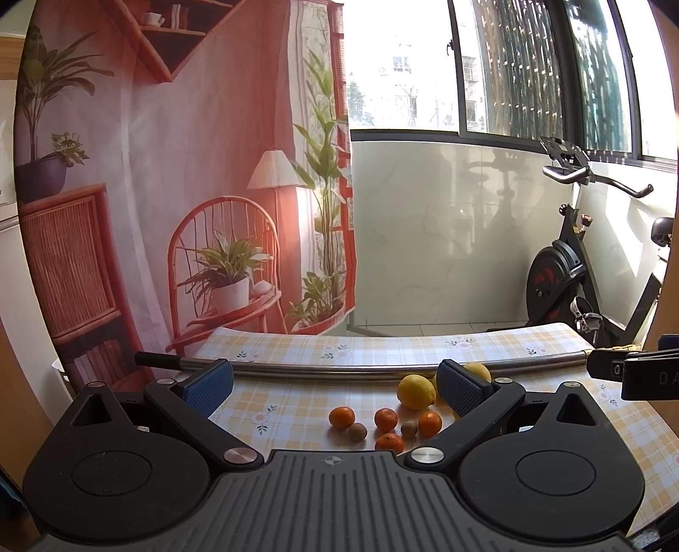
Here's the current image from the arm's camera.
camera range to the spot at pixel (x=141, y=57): 49.5 cm
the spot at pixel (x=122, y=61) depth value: 45.9 cm
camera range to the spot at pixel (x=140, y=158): 58.3 cm
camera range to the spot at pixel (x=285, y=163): 98.0 cm
